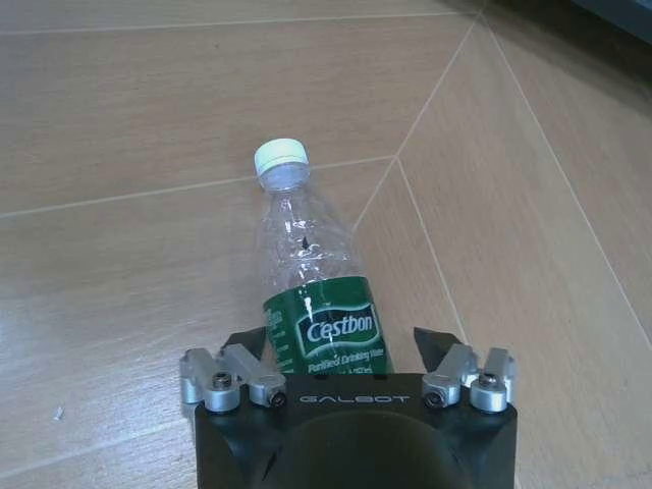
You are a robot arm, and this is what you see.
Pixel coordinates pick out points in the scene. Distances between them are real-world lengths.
Straight-line distance, pixel (206, 239) to pixel (130, 381): 9cm.
Along the camera's viewing axis, pixel (434, 172) is 31cm out.
The depth of pixel (330, 107) is 31cm.
With pixel (326, 213) set to zero depth, pixel (104, 112) sits at 5cm.
Pixel (169, 430) sits 21cm from the camera.
The distance between the camera and pixel (130, 381) comes out to 22cm.
Going straight from pixel (330, 107) to pixel (434, 172) covers 10cm.
The camera is separated from pixel (206, 239) by 26cm.
